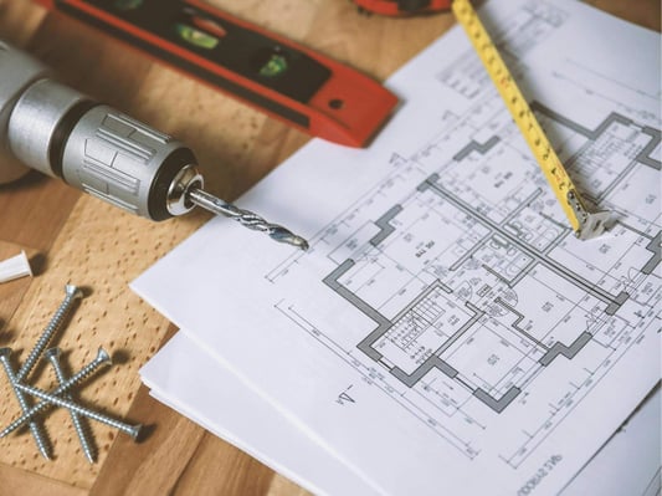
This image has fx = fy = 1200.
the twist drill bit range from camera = 562 mm.
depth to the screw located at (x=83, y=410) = 538 mm.
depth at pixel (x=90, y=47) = 662 mm.
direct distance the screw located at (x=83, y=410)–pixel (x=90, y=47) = 223 mm.
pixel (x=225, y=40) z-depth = 639 mm.
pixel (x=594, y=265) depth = 572 mm.
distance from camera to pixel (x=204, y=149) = 627 mm.
